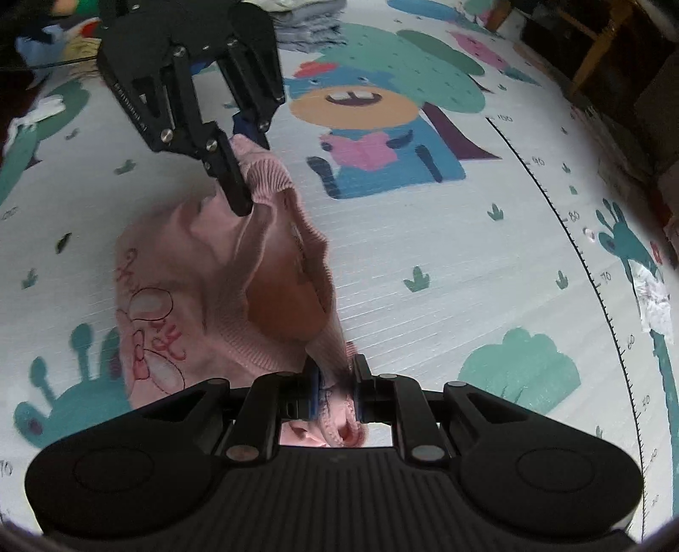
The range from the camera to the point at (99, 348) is 0.21 metres.
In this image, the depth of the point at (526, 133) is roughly 0.42 metres.
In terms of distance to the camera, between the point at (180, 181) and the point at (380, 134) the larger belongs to the point at (380, 134).
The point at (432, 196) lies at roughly 0.32 metres from the camera.
